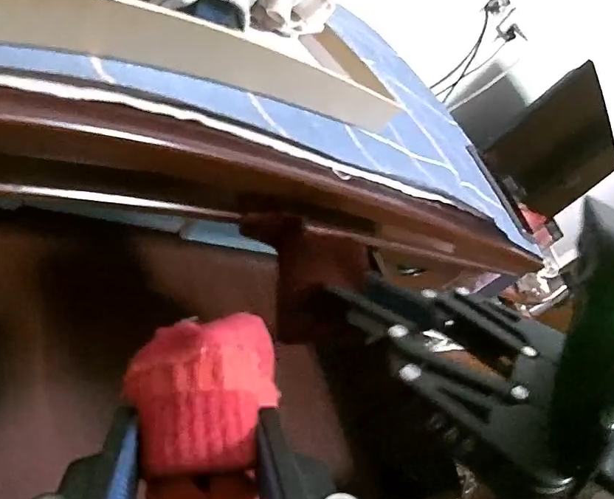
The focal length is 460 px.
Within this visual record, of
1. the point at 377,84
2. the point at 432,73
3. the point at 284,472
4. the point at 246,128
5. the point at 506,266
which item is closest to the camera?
the point at 284,472

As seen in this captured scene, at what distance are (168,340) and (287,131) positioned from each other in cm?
14.3

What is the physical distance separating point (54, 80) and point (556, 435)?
226 millimetres

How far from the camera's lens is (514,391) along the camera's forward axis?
160 mm

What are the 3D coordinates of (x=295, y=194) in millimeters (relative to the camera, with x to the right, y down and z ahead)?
(-5, -29, 236)

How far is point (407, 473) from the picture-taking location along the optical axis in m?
0.34

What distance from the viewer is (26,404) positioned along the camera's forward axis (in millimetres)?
197

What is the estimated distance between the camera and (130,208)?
204 millimetres

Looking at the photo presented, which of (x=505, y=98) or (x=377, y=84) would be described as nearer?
(x=377, y=84)

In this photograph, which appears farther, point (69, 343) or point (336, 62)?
point (336, 62)

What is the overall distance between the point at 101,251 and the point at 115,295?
0.04 meters

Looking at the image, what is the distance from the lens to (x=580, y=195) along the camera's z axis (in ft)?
5.45

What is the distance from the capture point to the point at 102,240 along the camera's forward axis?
0.30 meters

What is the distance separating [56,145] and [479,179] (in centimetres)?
52.3

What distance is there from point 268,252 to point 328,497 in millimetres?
341

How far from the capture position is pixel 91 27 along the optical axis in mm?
150

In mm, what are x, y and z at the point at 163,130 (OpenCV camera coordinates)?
(-55, -49, 169)

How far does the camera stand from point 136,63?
178 mm

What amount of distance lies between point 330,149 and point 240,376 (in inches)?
6.67

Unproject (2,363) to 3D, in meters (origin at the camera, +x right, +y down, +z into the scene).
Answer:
(-0.164, 0.060, 0.199)

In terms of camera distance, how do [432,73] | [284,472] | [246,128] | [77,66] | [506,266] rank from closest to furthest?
1. [284,472]
2. [77,66]
3. [246,128]
4. [506,266]
5. [432,73]

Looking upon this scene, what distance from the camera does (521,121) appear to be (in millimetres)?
1067

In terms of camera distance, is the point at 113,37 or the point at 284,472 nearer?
the point at 284,472
